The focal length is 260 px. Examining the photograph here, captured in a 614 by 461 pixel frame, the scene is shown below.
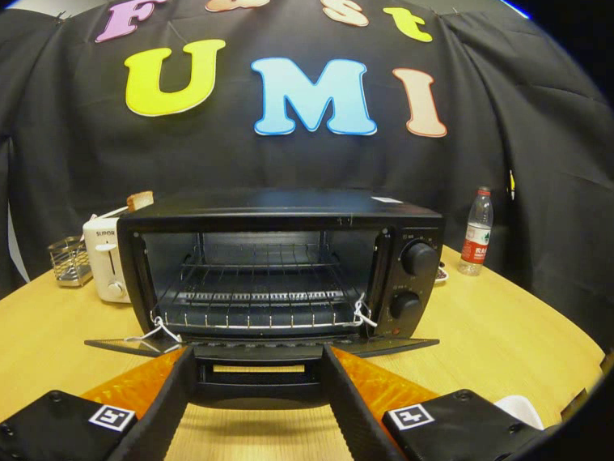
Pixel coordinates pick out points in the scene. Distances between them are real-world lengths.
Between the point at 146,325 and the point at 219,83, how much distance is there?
0.728 meters

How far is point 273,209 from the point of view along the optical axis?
0.240 meters

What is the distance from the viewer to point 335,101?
702 mm

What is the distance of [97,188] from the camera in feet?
1.945

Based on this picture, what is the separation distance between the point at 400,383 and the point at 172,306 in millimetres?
296

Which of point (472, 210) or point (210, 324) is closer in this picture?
point (210, 324)

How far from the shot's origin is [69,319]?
28.0 cm

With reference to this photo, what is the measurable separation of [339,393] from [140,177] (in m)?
0.759

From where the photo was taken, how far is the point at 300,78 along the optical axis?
2.194ft

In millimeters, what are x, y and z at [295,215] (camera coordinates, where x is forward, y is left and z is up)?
(234, 10, 16)

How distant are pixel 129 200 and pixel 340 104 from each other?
2.100ft

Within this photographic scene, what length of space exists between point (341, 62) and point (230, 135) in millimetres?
458

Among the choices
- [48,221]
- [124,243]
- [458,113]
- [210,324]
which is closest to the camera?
[124,243]

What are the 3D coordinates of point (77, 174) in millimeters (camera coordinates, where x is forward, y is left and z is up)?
(563, 679, 216)

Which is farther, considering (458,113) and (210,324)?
(458,113)

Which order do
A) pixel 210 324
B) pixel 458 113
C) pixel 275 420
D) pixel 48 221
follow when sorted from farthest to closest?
1. pixel 458 113
2. pixel 48 221
3. pixel 210 324
4. pixel 275 420

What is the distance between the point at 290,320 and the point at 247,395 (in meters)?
0.184

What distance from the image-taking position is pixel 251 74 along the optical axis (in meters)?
0.638

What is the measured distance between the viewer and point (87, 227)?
12.25 inches

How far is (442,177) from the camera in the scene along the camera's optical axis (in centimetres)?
81.8

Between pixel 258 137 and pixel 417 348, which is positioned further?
pixel 258 137

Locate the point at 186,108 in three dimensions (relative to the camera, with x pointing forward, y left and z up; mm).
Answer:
(615, 318, 400)

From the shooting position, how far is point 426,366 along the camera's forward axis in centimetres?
26.0
